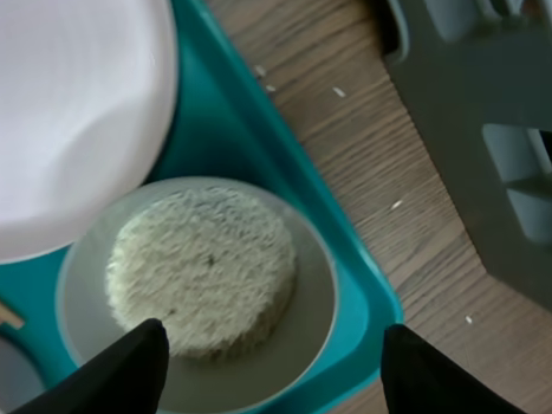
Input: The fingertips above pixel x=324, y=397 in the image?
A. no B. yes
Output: B
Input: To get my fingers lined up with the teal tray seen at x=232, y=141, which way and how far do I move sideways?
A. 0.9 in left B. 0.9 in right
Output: A
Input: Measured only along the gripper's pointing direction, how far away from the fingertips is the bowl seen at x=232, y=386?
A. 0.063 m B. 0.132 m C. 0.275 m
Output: A
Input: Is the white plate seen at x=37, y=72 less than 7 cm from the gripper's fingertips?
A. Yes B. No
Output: B
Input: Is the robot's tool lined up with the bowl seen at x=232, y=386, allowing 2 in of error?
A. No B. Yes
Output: A
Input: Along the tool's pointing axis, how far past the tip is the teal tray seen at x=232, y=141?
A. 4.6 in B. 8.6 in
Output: A
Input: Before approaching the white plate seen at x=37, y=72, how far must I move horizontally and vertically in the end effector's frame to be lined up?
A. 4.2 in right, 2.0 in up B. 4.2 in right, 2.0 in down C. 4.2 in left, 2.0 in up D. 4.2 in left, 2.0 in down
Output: C
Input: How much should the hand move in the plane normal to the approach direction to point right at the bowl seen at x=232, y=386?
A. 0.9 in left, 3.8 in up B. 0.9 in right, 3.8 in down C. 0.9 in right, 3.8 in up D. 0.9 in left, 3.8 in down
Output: D
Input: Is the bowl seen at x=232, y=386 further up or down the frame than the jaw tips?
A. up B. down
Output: B
